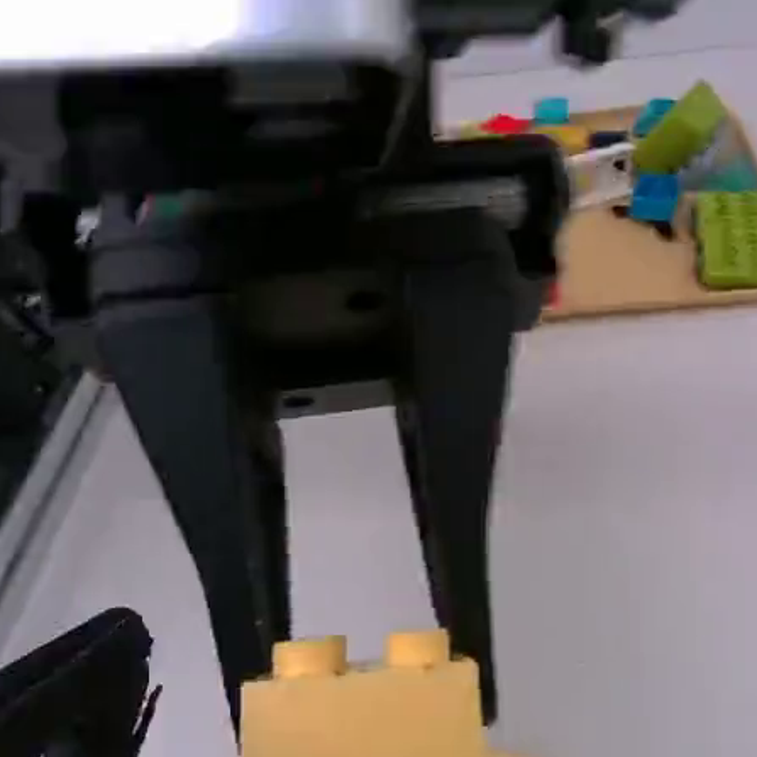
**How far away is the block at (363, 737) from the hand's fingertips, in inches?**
about 0.7 in

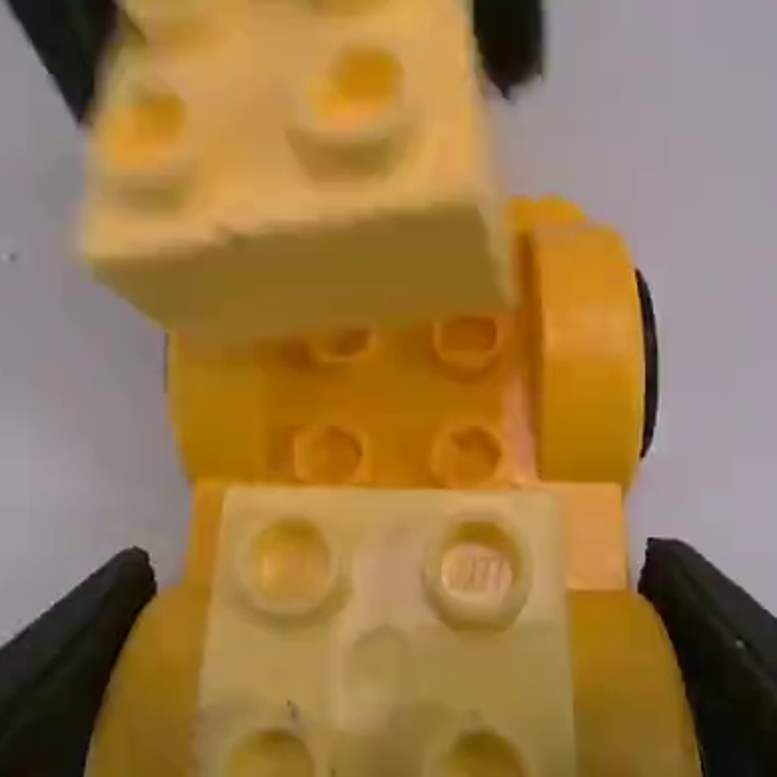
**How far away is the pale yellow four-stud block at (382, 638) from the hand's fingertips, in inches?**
about 1.0 in

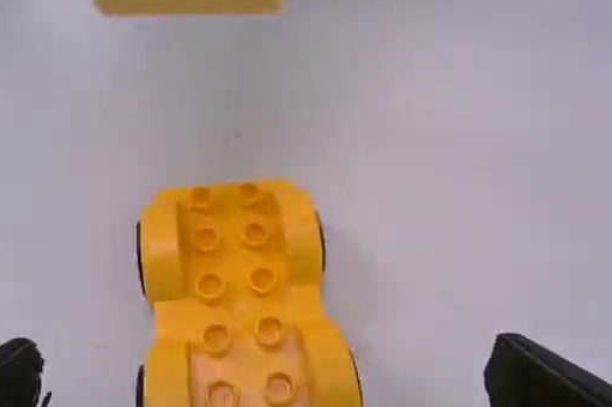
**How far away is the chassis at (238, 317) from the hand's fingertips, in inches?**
about 1.8 in

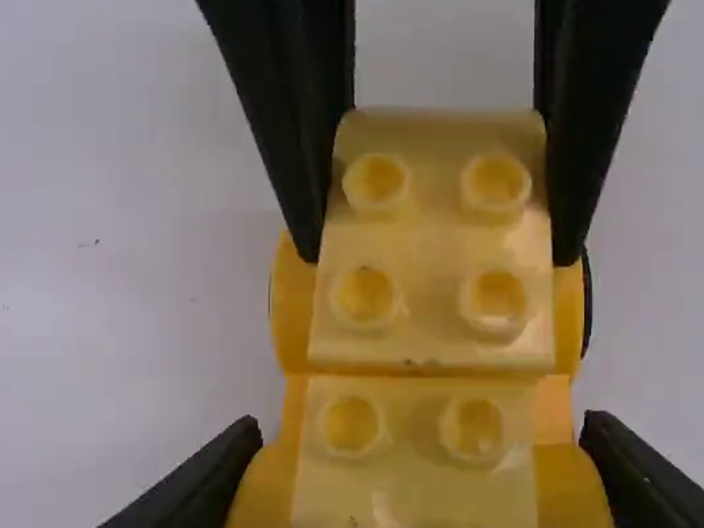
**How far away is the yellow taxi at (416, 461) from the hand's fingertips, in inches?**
about 1.3 in

